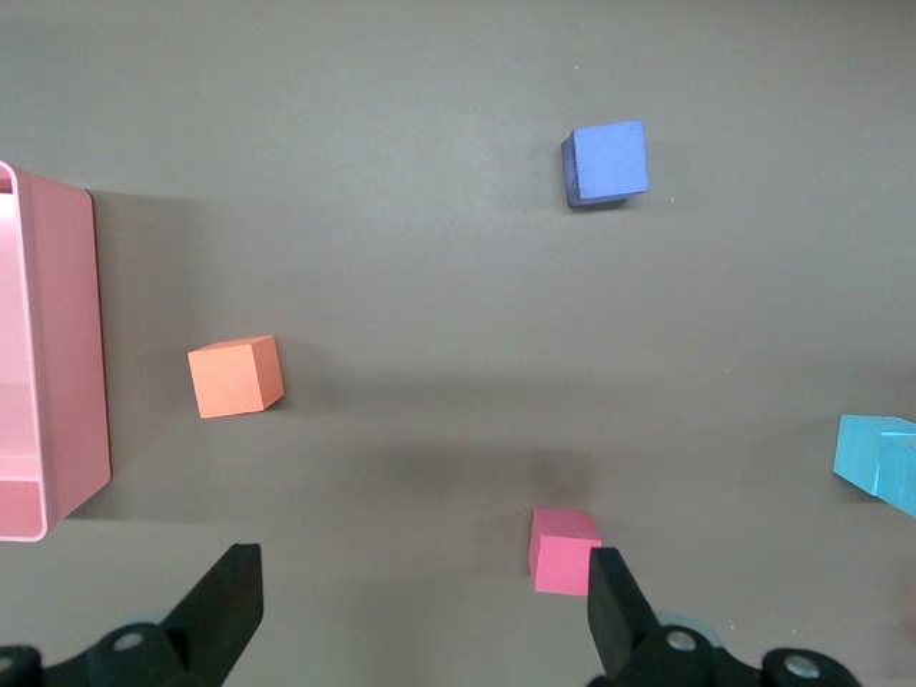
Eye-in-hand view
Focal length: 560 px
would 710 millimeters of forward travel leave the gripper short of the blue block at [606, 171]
No.
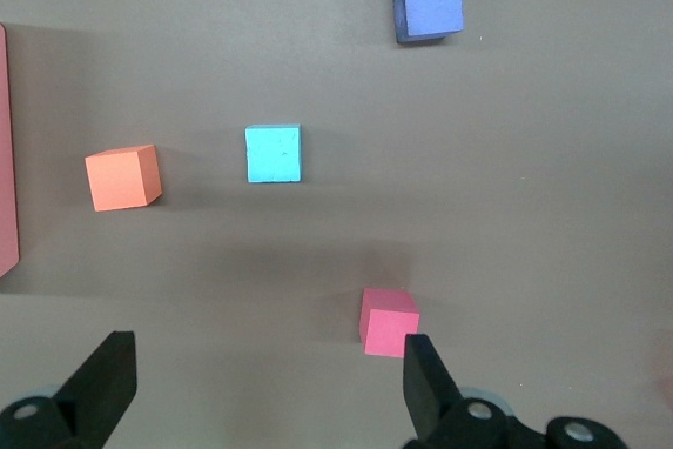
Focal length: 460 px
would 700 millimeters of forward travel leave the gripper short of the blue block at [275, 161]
No.
